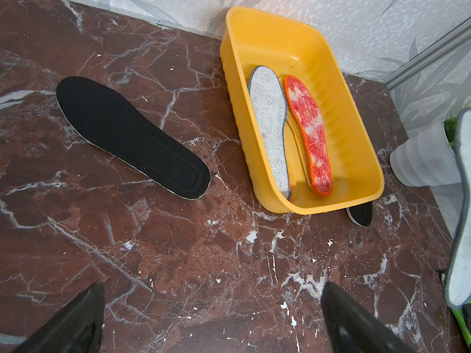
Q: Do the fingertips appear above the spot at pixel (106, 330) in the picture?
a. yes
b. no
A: a
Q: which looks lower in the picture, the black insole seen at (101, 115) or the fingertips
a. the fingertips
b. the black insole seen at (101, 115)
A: a
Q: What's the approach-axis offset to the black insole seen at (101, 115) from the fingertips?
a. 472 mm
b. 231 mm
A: b
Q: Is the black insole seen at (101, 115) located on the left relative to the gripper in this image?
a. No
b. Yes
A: b
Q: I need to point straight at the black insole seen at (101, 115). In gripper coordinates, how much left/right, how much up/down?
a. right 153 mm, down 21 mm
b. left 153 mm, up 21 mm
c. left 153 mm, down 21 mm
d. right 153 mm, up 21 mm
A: b
